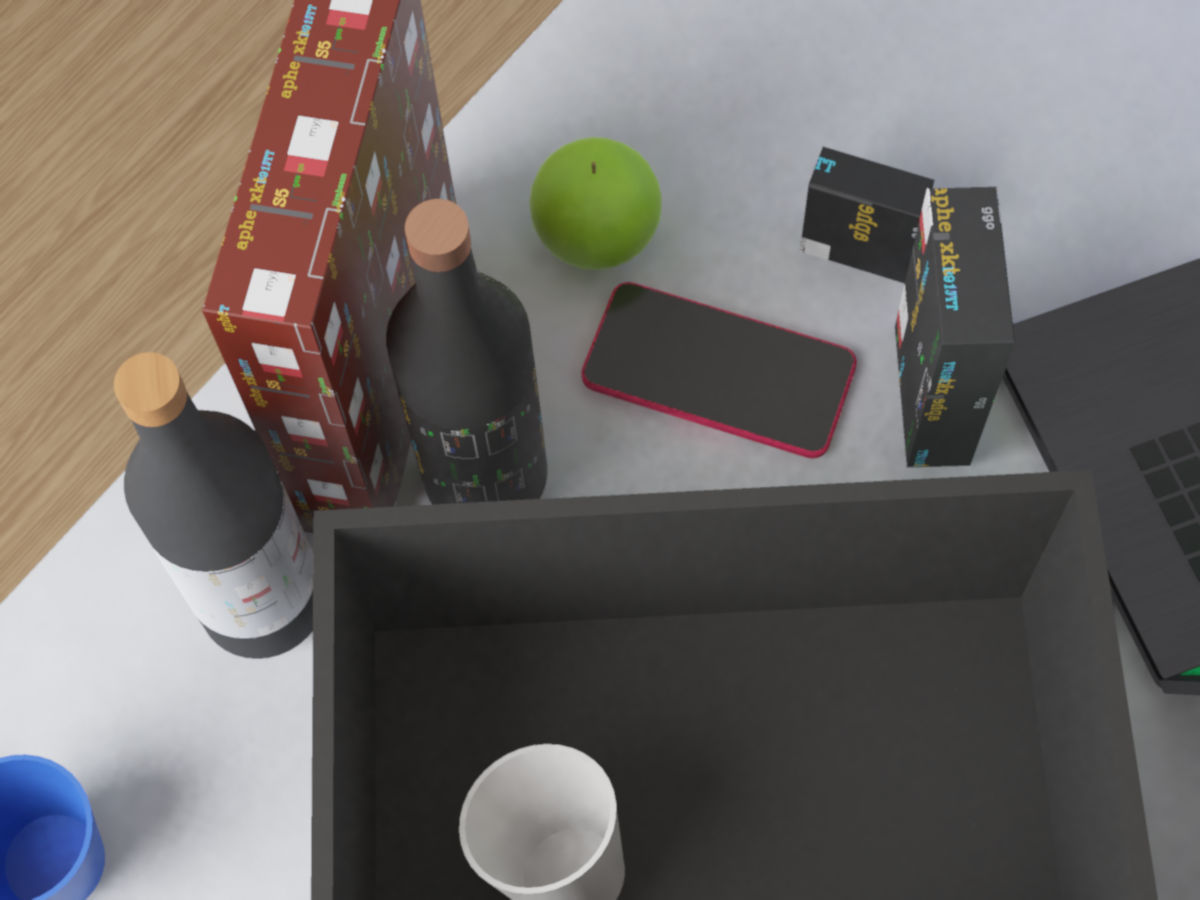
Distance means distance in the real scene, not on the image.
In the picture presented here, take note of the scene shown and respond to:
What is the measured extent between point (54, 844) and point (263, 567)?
218 millimetres

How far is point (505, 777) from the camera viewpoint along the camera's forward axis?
3.577ft

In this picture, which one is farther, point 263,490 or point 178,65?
point 178,65

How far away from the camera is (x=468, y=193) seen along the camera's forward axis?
52.22 inches

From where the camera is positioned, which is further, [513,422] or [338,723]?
[513,422]

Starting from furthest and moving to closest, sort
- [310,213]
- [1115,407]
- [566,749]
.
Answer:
[1115,407] > [566,749] > [310,213]

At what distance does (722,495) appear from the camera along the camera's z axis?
1056 millimetres

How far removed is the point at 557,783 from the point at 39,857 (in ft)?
0.99

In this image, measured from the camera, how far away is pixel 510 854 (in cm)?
111.0

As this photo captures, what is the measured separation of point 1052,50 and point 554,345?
1.278 ft

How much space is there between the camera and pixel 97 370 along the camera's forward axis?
220.6 centimetres

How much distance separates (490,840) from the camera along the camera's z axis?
1092mm

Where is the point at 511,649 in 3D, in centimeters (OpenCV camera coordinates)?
(-5.2, 11.6, 120.1)

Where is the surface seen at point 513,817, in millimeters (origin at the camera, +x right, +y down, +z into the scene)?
(-47, 198, 1108)

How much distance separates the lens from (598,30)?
1.37m

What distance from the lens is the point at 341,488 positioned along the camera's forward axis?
1.16 metres

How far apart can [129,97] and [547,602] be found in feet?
4.46

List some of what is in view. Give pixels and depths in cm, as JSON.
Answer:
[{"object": "box", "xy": [330, 248], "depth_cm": 98.1}]
